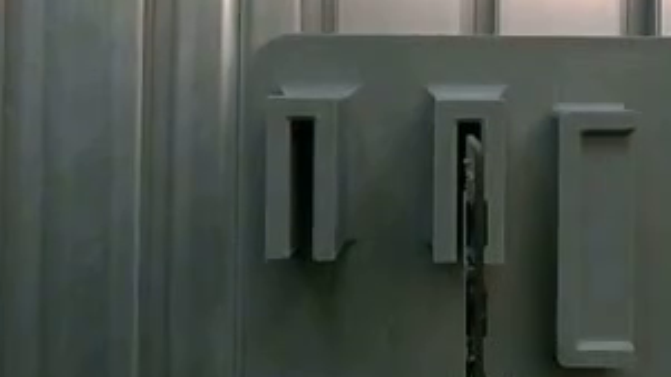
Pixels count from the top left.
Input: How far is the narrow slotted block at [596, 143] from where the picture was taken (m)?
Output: 0.203 metres
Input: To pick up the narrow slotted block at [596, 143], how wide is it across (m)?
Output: 0.017 metres
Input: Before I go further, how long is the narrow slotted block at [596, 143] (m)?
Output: 0.059 metres
